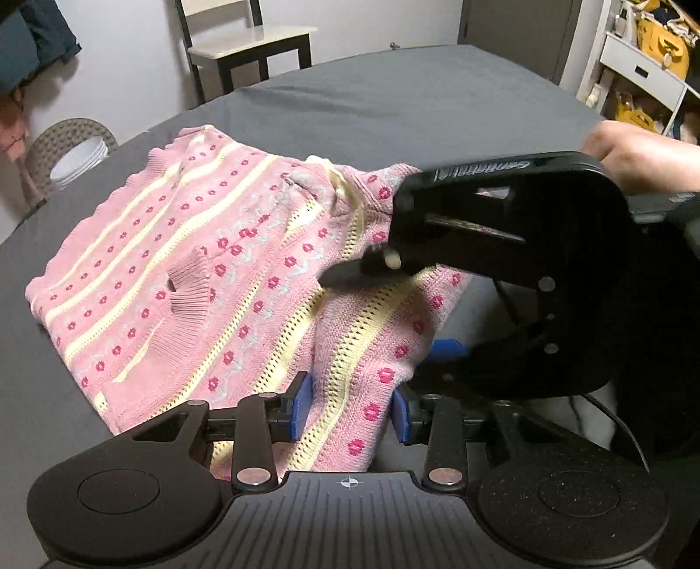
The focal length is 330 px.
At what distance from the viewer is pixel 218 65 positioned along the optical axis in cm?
79.2

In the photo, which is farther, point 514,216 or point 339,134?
point 339,134

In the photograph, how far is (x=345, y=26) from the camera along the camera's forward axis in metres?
1.319

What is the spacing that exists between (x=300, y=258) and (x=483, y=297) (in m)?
0.138

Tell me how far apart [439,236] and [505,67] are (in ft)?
2.604

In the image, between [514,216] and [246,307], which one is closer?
[514,216]

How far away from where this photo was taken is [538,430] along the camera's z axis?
7.7 cm

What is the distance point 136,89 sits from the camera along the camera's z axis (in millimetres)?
961

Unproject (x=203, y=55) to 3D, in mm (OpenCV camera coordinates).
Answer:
(-510, -864, 804)

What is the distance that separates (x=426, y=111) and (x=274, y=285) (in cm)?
35.5

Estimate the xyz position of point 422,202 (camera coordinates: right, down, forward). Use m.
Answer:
(0.030, -0.042, 0.129)

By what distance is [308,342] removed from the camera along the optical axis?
18.8cm

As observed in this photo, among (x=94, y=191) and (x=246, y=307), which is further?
(x=94, y=191)

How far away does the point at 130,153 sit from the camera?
1.150 ft

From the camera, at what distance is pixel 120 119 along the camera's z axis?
3.319 ft

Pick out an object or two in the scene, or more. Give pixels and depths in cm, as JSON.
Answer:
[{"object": "dark grey counter", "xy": [437, 96], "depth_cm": 42.8}, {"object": "white-seated chair", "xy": [249, 39], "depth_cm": 85.9}]

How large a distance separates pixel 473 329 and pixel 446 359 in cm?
4.4

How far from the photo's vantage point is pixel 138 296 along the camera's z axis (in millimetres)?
227
